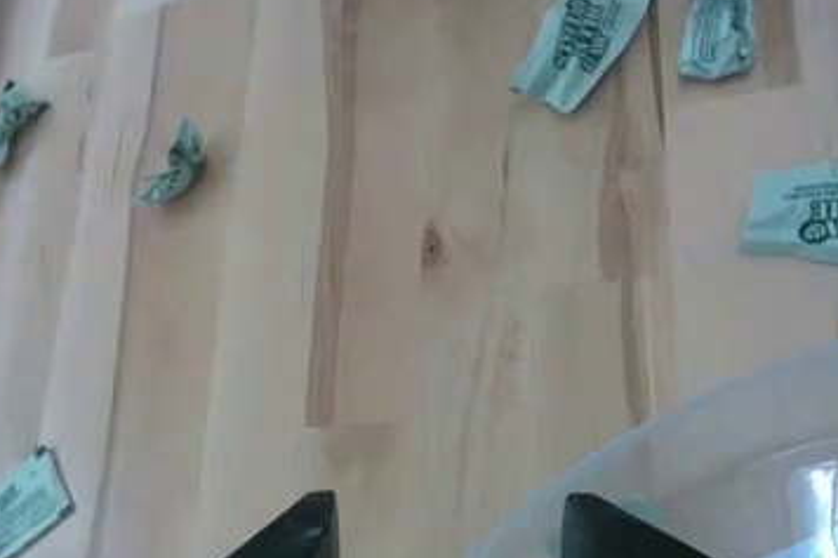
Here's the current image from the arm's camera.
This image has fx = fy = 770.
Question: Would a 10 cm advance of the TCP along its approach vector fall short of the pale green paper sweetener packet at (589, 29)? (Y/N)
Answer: Y

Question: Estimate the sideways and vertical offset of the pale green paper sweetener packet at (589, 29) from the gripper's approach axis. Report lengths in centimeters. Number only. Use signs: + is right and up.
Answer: (+6.5, +8.6)

